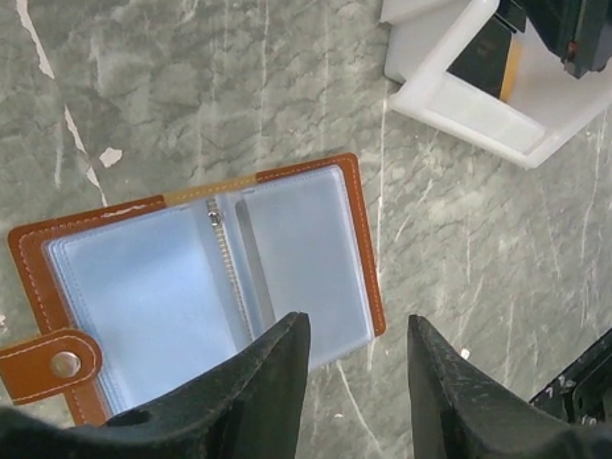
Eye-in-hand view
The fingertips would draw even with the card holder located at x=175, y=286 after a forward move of 50 millimetres.
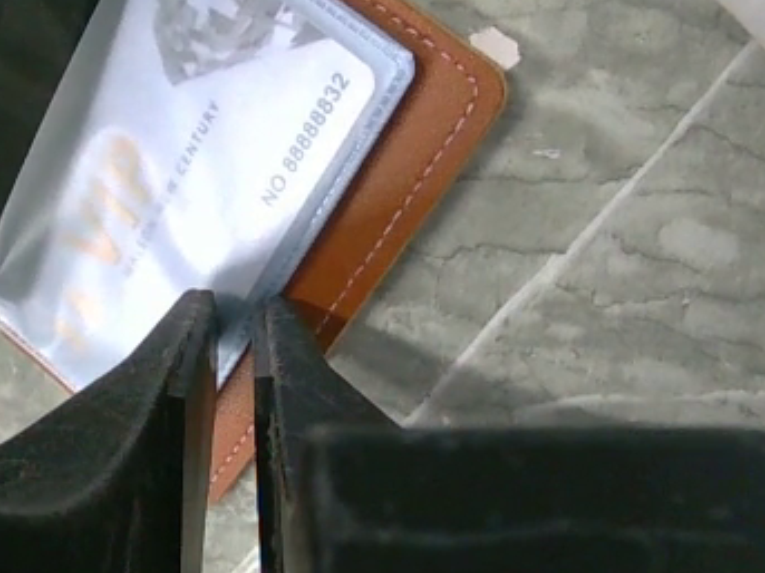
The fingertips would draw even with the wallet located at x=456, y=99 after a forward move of 12 millimetres.
